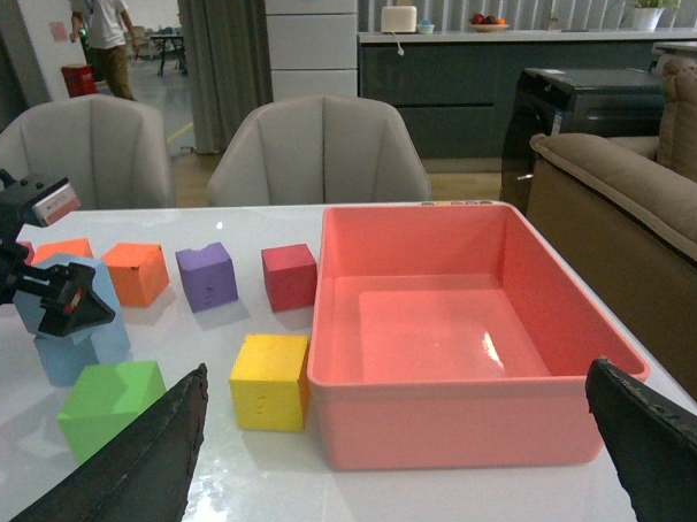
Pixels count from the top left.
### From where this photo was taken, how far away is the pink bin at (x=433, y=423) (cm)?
~33.8 cm

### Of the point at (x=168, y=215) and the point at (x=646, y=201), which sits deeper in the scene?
the point at (x=646, y=201)

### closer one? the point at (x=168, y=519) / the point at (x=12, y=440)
the point at (x=168, y=519)

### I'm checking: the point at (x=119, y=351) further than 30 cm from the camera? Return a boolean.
true

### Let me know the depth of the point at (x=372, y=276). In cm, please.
~64.5 cm

